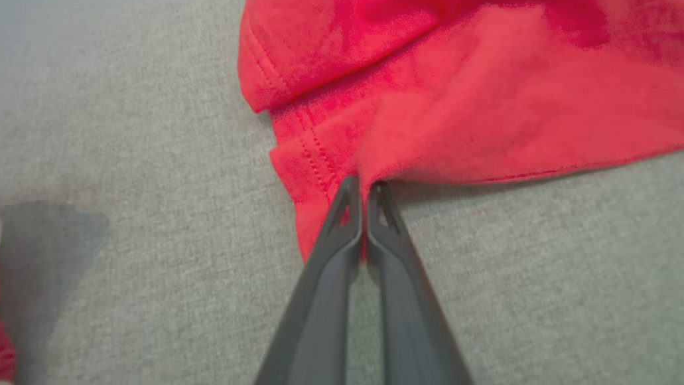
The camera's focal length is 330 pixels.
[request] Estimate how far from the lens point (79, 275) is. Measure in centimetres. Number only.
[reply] 13.0
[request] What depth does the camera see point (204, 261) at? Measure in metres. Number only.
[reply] 0.125
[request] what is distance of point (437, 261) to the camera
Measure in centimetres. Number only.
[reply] 11.6
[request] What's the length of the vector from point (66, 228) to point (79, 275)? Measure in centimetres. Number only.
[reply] 2.4
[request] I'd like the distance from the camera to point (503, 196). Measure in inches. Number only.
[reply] 4.8
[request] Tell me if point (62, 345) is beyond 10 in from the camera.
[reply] No.
